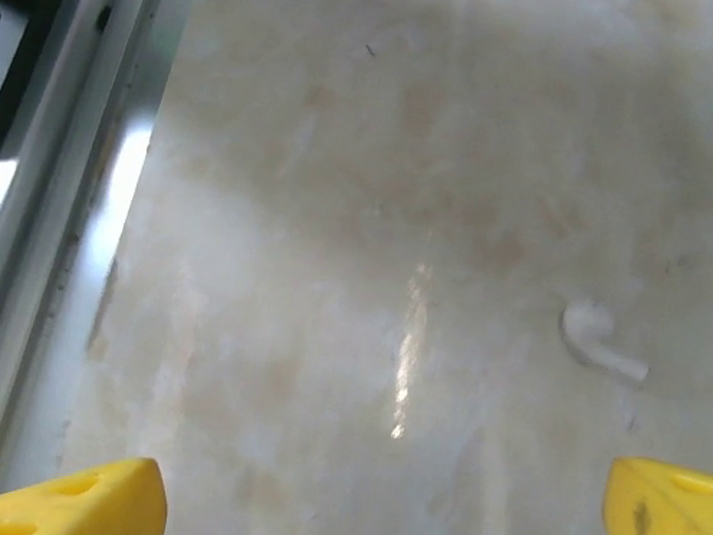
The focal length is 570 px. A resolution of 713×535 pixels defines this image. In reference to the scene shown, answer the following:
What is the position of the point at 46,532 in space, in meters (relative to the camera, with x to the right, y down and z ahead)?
(-0.037, 0.032, 0.069)

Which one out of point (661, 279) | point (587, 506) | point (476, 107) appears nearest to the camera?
point (587, 506)

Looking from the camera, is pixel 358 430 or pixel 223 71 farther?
pixel 223 71

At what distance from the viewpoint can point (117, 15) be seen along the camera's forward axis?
9.26 inches

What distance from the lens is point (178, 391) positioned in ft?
0.59

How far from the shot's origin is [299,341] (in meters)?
0.18

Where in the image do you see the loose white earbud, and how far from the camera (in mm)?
(598, 341), 179 mm

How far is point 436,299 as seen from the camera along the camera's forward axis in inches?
7.36

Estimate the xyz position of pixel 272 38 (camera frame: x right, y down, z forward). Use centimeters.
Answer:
(-3.3, -9.1, 22.7)

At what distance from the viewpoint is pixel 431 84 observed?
216 mm

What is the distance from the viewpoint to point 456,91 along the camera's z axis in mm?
215

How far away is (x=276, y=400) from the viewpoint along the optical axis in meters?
0.18

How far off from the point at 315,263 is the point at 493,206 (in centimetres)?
6.5

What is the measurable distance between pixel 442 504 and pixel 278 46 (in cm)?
17.7

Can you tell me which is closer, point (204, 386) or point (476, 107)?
point (204, 386)

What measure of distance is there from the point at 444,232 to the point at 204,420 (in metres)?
0.10

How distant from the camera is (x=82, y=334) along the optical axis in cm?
18.8

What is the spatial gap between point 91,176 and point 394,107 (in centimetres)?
11.5

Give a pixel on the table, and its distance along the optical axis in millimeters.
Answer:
(354, 140), 209 millimeters
